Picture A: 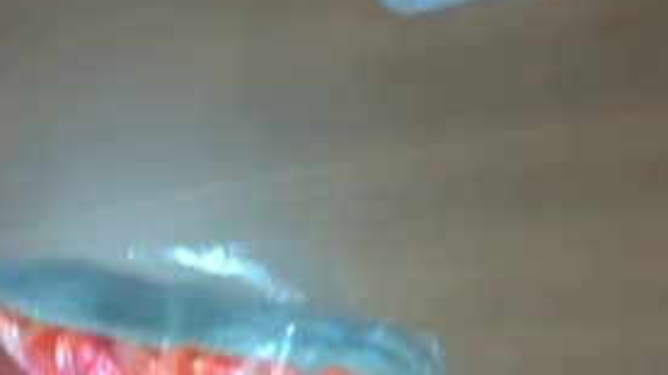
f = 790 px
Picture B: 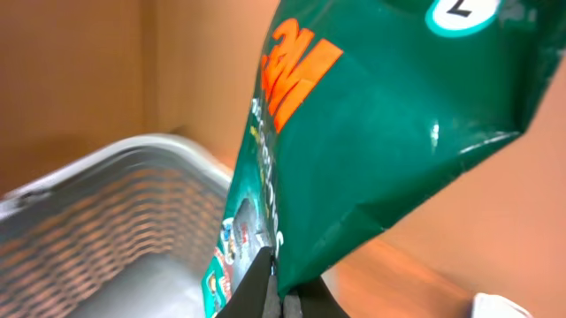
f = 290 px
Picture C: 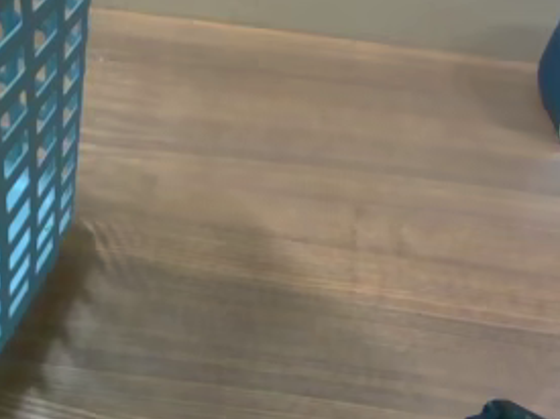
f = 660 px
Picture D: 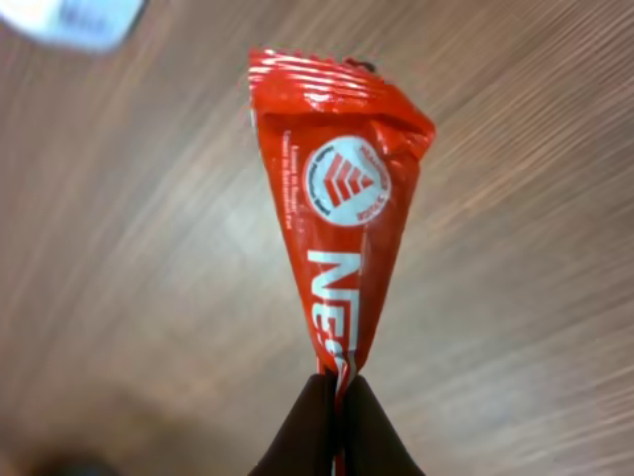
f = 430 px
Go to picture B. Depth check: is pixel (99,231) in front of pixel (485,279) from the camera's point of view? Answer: yes
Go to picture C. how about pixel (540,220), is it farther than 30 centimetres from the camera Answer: yes
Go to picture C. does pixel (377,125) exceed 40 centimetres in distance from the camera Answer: yes
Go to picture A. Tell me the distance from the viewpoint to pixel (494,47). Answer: 43.0 centimetres
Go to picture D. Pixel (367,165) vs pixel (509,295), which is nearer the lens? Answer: pixel (367,165)
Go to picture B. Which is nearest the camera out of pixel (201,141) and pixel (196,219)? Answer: pixel (196,219)
